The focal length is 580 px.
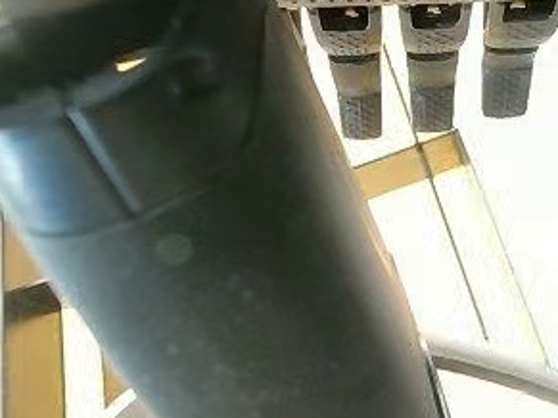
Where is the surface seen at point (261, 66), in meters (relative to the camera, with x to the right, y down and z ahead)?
(-0.001, -0.013, 0.057)

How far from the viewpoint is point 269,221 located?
0.060 meters

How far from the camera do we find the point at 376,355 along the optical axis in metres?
0.072

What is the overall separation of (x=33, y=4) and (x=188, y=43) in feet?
0.042

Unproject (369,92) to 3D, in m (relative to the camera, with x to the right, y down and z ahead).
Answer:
(0.026, -0.033, 0.166)

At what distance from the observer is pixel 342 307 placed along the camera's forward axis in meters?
0.067

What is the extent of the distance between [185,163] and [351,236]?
0.022 m

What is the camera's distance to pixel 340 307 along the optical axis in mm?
67

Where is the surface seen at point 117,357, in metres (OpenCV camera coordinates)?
(-0.018, 0.017, 0.070)

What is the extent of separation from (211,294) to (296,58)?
0.084 feet

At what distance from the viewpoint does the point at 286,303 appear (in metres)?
0.064

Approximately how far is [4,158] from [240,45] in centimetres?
2.2

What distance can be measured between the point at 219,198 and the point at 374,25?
0.101 meters

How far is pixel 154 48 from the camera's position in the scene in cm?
5.2

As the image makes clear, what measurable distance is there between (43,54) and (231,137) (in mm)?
16

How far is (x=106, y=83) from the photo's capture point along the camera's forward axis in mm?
52

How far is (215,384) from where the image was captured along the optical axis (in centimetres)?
6.8

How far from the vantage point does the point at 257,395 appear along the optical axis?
6.9 centimetres
